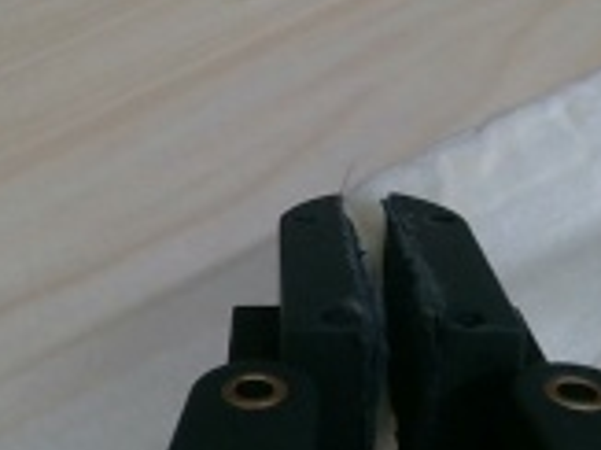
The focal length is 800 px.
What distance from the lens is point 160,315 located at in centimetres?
17.7

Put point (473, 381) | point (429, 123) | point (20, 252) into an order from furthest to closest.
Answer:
1. point (429, 123)
2. point (20, 252)
3. point (473, 381)

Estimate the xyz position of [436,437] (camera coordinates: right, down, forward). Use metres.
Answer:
(0.013, 0.021, 0.079)

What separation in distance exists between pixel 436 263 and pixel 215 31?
148mm

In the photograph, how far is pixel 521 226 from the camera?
130 millimetres

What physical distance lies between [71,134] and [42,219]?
2.5 centimetres

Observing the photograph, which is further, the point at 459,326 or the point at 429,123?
the point at 429,123

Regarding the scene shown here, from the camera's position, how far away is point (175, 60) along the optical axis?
0.703 feet

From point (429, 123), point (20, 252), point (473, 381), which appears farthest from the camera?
point (429, 123)

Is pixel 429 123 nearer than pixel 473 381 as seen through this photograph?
No

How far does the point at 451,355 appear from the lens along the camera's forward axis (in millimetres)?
77

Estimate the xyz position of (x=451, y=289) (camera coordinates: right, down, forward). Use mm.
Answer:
(16, 7, 84)

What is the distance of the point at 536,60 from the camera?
22.1 cm

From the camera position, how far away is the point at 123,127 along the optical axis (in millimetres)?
202

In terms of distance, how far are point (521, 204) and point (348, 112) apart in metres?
0.09

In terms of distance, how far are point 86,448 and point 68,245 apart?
48 millimetres

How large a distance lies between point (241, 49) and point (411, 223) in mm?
129

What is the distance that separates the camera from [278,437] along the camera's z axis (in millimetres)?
67

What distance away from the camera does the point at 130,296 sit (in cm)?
17.9

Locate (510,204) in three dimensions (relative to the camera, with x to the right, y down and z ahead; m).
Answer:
(0.034, -0.003, 0.129)

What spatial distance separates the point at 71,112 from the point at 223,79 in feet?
0.13

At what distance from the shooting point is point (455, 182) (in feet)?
0.41
